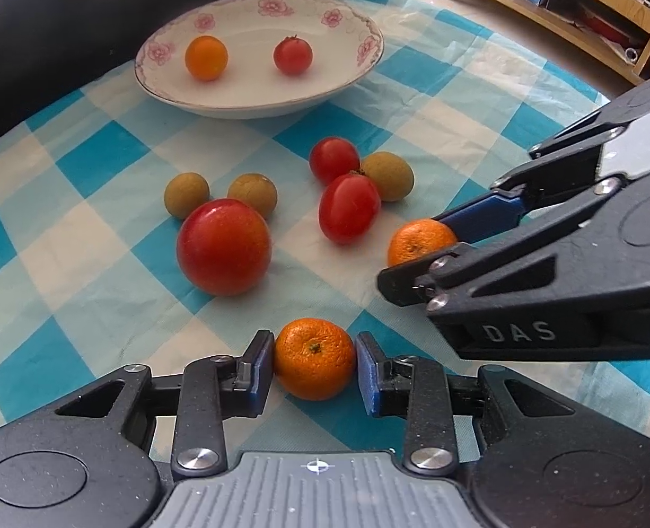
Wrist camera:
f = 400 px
Estimate depth: the spot at <545, 156>. Measure in centimeters. No need to be exact. 14 cm
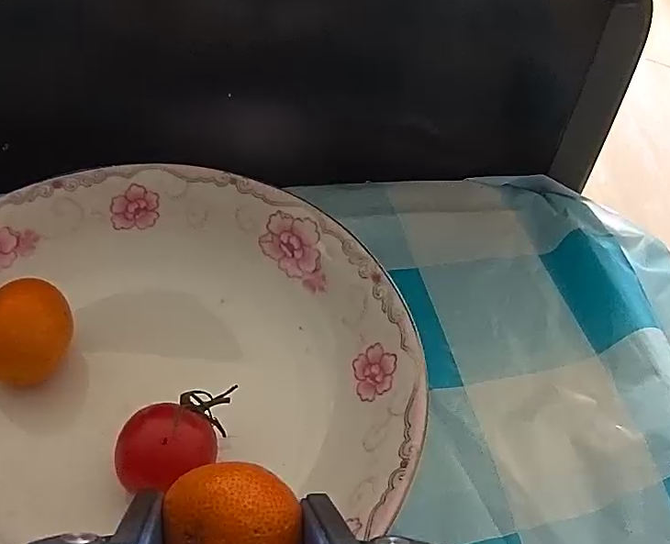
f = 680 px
Estimate depth: the spot at <288, 361>. Measure in centimeters. No need to be exact. 23 cm
